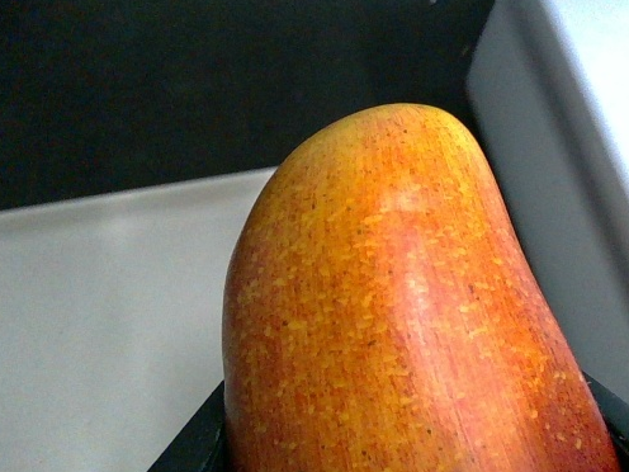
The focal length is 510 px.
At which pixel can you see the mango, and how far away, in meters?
(411, 357), 0.060 meters

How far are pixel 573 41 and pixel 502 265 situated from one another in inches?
4.96

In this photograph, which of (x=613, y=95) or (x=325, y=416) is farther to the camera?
(x=613, y=95)

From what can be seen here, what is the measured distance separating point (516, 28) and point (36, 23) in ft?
0.831

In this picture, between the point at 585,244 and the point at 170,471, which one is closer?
the point at 170,471

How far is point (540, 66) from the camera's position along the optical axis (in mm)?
172

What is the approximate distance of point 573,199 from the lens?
16.0cm

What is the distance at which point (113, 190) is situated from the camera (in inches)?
9.78

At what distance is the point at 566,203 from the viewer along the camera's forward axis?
165 millimetres

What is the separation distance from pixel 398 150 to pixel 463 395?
37 millimetres

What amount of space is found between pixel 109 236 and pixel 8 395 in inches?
2.96

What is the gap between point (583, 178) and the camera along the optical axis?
15.4cm

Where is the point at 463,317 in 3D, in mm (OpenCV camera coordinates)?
(19, 10, 63)

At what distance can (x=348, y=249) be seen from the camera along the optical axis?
67mm

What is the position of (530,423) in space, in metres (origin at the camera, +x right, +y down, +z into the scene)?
(0.027, 0.023, 0.059)

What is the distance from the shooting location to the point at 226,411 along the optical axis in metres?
0.075

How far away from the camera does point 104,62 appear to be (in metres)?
0.282
